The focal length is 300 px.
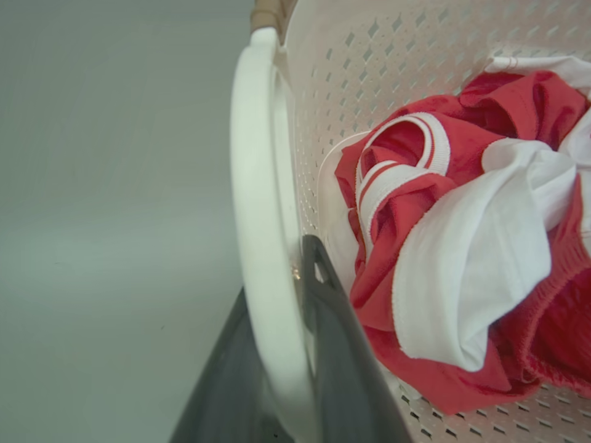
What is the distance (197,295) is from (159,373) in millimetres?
97

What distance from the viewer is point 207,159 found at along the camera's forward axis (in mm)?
373

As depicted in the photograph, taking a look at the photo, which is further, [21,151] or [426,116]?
[21,151]

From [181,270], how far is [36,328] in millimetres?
184

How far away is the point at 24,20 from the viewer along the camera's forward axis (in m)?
0.389

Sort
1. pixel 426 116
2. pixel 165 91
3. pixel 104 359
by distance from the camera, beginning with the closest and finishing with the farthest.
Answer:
1. pixel 426 116
2. pixel 104 359
3. pixel 165 91

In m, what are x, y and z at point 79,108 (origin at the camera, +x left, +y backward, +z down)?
(0.279, -0.376, -0.147)

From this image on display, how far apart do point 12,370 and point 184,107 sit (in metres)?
0.376

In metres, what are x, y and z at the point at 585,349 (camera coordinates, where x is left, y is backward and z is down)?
(-0.126, -0.122, 0.055)

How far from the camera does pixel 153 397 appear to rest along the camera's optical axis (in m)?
0.315

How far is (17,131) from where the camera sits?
0.365 meters

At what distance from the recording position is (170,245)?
0.349 meters

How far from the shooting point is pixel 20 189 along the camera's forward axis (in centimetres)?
35.3

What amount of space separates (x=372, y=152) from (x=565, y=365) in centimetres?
14.2

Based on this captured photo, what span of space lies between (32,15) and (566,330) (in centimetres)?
64.6

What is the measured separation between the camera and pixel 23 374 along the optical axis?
0.313 m

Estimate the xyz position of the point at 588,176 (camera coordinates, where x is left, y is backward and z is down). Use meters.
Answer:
(-0.135, -0.134, -0.021)

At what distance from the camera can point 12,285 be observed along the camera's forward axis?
333 millimetres

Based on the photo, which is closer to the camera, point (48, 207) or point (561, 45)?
point (561, 45)

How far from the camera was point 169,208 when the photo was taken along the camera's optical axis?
1.177 ft

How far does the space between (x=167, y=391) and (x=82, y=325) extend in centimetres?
12.4

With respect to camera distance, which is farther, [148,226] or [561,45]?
[148,226]

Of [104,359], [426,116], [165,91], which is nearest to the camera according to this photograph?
[426,116]
